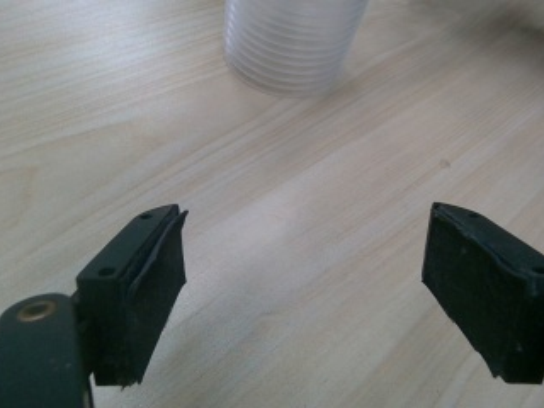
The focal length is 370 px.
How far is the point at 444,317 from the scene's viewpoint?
0.153 meters

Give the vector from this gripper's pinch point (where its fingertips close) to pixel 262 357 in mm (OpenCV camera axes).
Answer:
(-12, 48, 19)

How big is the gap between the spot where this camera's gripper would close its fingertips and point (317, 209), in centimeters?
5.7

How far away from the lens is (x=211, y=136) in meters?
0.180

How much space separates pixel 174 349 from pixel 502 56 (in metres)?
0.290

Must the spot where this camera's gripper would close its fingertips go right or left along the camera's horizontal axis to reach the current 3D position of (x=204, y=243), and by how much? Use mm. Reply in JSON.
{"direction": "left", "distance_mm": 36}

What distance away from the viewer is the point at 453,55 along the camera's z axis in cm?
25.5

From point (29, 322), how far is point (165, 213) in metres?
0.038

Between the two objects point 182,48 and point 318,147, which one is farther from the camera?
point 182,48

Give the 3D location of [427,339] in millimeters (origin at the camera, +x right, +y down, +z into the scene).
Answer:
(62, 54, 147)

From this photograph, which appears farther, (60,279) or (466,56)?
(466,56)

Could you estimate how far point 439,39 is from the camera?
0.860ft

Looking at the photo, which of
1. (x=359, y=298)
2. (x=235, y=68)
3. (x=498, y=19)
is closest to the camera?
(x=359, y=298)

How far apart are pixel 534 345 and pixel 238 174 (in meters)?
0.128

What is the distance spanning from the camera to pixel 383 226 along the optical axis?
17.1 cm

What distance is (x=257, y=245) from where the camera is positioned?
0.155 meters

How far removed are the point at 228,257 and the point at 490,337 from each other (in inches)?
3.80

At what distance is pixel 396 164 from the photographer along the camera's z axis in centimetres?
19.3

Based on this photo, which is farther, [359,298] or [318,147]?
[318,147]

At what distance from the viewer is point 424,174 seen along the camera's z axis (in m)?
0.192

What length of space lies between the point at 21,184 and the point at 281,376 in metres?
0.128

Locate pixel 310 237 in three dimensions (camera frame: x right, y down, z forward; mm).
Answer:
(17, 14, 161)

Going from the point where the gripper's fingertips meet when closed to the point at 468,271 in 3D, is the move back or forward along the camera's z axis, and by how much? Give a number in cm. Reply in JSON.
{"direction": "back", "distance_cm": 3.1}

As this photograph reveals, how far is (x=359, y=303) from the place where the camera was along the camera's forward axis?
150 mm

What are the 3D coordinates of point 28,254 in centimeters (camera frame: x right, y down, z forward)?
(-9.1, 1.9, 13.6)

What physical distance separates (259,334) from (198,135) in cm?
9.7

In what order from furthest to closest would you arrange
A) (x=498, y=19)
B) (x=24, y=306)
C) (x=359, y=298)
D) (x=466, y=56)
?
(x=498, y=19) > (x=466, y=56) > (x=359, y=298) > (x=24, y=306)
